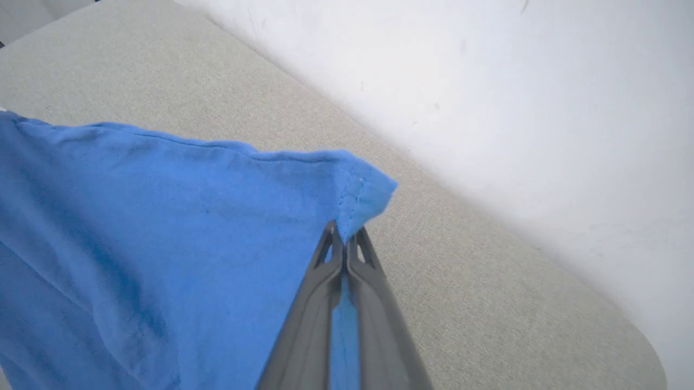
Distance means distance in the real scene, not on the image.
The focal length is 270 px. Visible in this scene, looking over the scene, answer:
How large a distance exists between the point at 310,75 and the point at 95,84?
0.343 m

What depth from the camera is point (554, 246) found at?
40.8 centimetres

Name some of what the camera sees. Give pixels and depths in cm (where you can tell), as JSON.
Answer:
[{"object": "garment", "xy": [163, 244]}, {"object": "grey padded table", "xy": [488, 282], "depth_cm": 31.2}]

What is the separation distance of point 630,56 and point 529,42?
0.277 feet

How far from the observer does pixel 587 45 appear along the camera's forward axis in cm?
23.0

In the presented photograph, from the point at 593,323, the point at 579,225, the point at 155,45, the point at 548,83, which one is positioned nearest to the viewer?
the point at 548,83

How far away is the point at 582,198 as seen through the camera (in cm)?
33.0

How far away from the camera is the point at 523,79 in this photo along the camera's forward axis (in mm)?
285

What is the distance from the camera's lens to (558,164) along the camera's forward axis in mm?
322

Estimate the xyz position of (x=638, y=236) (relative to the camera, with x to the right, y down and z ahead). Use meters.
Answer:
(0.358, 0.025, 0.313)

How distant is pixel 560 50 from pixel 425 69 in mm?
148

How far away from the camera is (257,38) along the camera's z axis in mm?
529

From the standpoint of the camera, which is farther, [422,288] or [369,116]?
[369,116]

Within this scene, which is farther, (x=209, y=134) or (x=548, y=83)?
(x=209, y=134)

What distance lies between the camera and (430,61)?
338 millimetres

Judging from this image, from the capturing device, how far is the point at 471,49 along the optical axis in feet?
0.975

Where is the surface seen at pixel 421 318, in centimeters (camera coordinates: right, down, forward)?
(7.7, 10.9, 28.2)

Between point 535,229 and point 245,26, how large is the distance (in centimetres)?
64.9
